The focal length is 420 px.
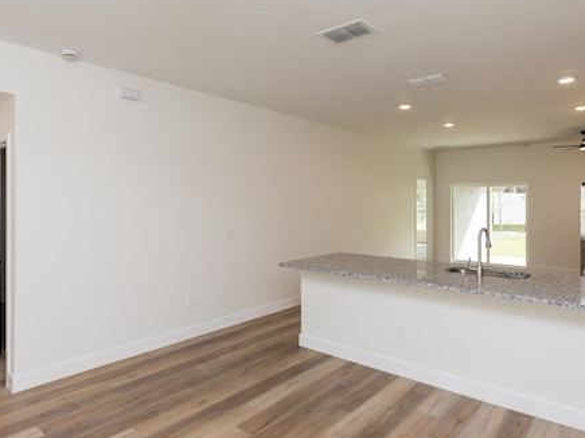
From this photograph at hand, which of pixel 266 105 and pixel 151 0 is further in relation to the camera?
pixel 266 105

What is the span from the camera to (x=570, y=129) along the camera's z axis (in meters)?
6.46

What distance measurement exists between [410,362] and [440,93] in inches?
112

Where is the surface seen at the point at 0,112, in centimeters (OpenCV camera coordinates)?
(-249, -92, 364)

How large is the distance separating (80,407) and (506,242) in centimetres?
841

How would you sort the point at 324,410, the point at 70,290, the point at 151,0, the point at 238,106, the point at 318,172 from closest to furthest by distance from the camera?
the point at 151,0, the point at 324,410, the point at 70,290, the point at 238,106, the point at 318,172

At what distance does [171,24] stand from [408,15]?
5.34 ft

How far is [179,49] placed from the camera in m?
3.35

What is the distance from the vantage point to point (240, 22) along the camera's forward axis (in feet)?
9.28

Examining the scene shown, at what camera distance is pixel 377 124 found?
627 cm

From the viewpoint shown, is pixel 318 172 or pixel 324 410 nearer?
pixel 324 410

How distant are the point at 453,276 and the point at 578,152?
626cm

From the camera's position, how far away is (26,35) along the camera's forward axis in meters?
3.12

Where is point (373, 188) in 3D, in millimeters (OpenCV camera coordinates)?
(1483, -560, 7495)

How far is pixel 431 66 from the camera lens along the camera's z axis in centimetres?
361

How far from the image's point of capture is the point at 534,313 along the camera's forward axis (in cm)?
285

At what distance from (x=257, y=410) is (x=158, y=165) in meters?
2.54

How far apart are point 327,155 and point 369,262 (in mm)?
2833

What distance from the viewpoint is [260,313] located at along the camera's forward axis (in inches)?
212

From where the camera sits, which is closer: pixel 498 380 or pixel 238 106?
pixel 498 380

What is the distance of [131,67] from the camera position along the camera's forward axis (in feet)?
12.6

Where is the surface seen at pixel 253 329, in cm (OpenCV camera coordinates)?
(-44, 127, 486)

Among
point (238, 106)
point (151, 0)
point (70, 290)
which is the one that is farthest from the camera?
point (238, 106)
